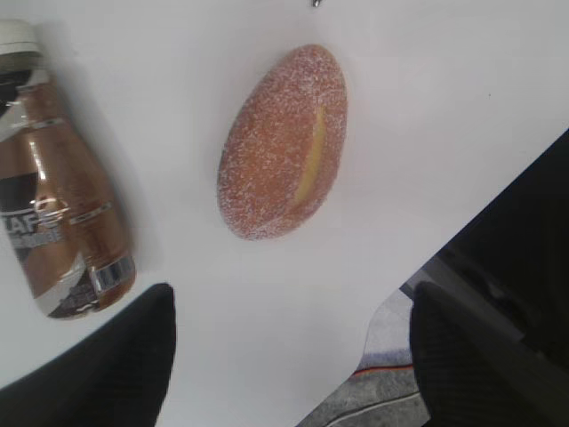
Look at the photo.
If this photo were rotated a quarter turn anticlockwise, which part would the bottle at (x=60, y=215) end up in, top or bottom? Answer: bottom
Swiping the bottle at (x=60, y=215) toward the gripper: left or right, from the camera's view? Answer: right
